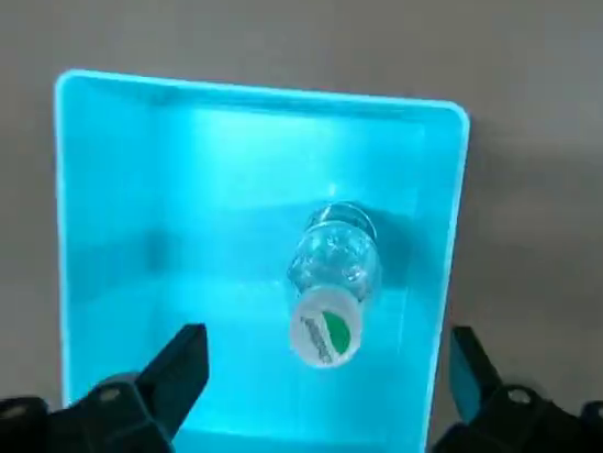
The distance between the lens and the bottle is 23.1 cm.
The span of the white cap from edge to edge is 3.0 cm.
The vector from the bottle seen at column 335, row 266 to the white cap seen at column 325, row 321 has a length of 5.3 cm.
